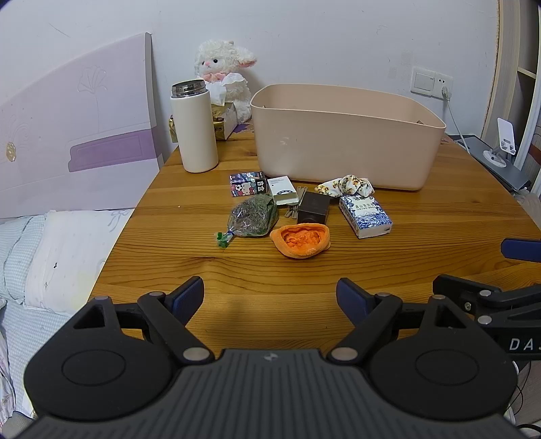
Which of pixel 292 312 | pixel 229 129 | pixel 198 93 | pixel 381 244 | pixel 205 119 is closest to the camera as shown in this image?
pixel 292 312

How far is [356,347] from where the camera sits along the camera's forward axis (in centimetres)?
6.2

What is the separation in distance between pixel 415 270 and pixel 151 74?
747 millimetres

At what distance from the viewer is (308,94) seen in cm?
44.1

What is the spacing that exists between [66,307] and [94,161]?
44.9cm

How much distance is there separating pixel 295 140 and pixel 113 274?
28.1 cm

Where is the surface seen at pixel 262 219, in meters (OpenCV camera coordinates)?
(-0.011, 0.000, 0.284)

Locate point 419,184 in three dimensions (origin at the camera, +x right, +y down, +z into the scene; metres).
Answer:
(0.222, -0.053, 0.332)

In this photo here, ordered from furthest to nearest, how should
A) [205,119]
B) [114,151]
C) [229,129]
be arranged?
[114,151] > [229,129] > [205,119]

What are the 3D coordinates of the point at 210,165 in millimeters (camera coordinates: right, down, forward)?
(-103, -91, 406)

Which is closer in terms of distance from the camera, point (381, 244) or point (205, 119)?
point (381, 244)

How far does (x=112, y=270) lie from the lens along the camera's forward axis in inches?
9.84

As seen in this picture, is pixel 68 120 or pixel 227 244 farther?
pixel 68 120

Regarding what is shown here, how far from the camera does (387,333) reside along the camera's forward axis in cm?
7.4

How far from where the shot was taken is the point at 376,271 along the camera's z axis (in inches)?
9.58

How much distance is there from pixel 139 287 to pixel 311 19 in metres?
0.71

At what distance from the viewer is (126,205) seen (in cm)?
72.6

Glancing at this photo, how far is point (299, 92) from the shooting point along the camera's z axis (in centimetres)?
43.9

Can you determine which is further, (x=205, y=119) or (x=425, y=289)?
(x=205, y=119)

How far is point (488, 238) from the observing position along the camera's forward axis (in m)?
0.27

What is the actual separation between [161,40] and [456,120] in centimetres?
99.1

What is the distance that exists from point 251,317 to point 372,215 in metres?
0.18

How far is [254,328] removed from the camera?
0.668 feet
